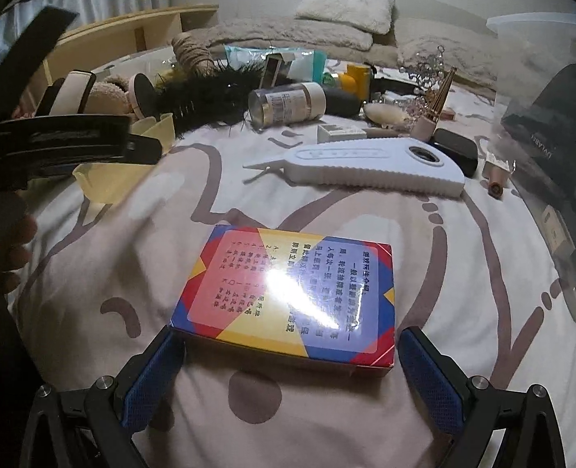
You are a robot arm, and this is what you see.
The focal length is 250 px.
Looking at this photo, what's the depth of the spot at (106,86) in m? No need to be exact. 0.24
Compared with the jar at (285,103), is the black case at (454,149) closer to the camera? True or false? True.
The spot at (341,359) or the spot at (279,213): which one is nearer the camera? spot at (341,359)
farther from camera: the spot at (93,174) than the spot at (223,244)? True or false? True.
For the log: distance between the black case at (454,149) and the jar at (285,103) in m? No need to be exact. 0.18
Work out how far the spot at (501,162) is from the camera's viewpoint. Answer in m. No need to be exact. 0.20
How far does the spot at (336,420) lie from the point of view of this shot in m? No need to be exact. 0.07
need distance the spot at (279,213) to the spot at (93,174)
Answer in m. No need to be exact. 0.15
